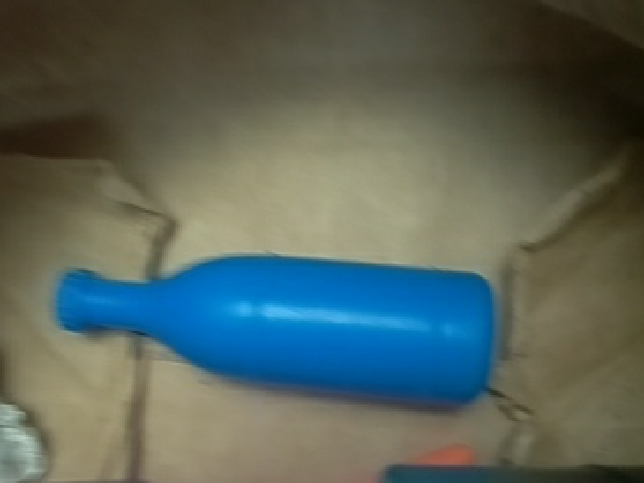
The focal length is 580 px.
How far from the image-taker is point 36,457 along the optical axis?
153 millimetres

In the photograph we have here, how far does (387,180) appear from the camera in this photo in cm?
16.7

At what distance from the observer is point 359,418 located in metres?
0.159

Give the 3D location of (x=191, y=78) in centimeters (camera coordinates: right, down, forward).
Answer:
(-3.6, -4.5, 16.4)

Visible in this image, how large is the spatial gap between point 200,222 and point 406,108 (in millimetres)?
65

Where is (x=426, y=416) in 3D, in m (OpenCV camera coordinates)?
(0.029, 0.047, 0.158)

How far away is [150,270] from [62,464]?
6.3 centimetres

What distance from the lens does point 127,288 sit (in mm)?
145

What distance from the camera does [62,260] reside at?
0.163 metres

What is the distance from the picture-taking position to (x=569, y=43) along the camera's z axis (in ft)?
0.513

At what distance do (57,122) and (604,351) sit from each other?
163 mm

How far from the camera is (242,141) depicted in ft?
0.551

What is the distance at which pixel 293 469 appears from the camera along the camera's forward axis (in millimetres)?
157

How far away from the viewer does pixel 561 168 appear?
164 mm

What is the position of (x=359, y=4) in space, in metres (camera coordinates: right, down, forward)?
(0.009, -0.059, 0.152)

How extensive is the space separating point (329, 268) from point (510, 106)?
6.8 cm

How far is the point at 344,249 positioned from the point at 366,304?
0.104 feet

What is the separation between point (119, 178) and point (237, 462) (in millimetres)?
88
